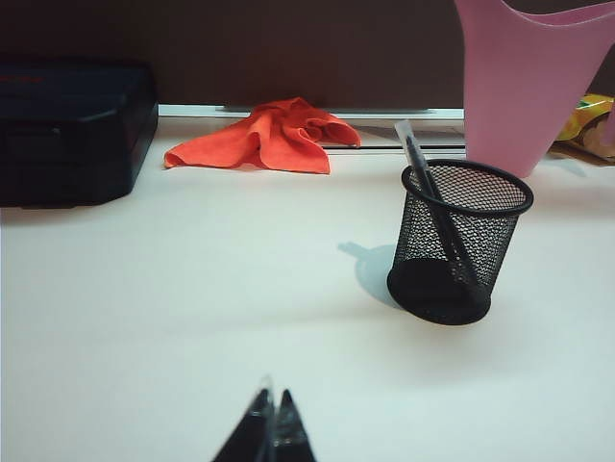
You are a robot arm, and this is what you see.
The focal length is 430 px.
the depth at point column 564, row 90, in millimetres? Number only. 499
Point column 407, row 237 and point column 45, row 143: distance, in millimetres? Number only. 335
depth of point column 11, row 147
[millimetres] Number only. 398
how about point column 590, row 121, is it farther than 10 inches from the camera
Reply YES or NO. YES.
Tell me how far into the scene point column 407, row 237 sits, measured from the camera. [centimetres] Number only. 32.7
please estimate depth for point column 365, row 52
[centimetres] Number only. 67.1
